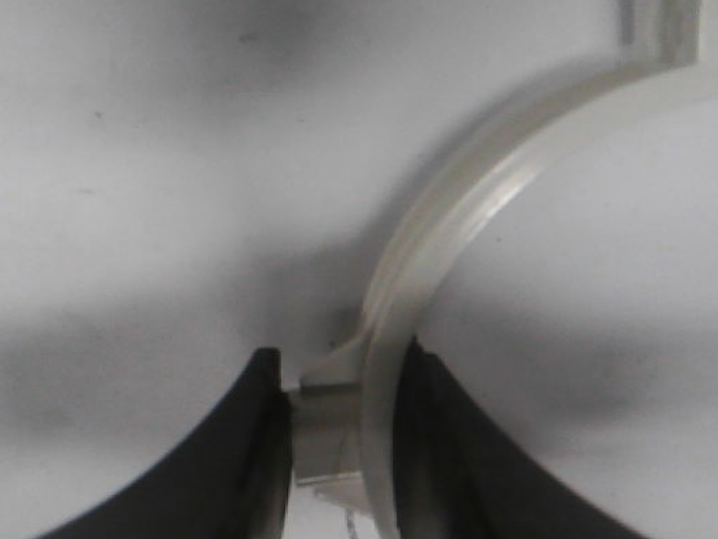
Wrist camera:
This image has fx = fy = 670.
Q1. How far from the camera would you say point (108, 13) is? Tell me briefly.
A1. 11.0 cm or so.

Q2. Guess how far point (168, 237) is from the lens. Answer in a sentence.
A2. It's about 12.3 cm away.

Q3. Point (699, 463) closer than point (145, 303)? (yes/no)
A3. No

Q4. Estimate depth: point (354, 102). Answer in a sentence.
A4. The camera is 12.1 cm from point (354, 102).

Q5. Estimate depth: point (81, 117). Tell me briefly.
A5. Estimated at 11.5 cm.

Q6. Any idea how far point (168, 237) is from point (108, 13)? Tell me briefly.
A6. approx 3.9 cm

